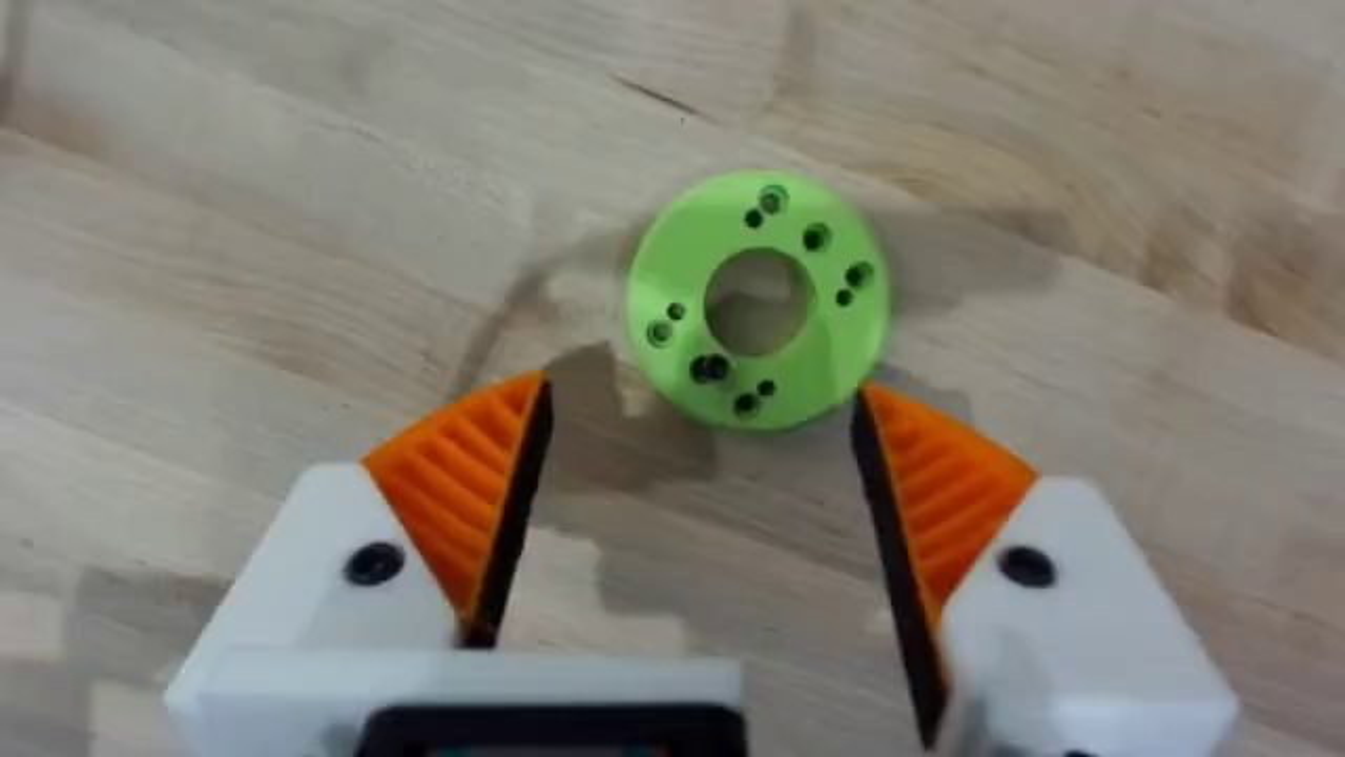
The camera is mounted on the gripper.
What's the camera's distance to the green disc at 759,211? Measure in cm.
25.4 cm
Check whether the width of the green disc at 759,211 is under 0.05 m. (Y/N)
N
